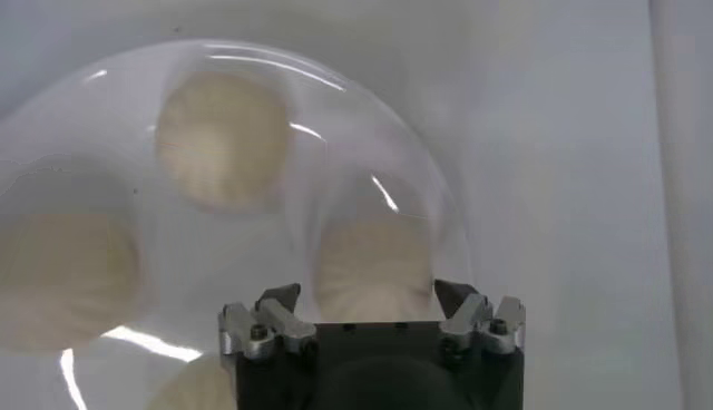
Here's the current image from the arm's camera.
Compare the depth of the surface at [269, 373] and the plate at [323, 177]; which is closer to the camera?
the surface at [269, 373]
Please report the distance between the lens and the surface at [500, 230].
285 mm
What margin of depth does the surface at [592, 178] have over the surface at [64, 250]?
79 mm
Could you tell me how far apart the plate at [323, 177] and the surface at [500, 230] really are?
143 mm
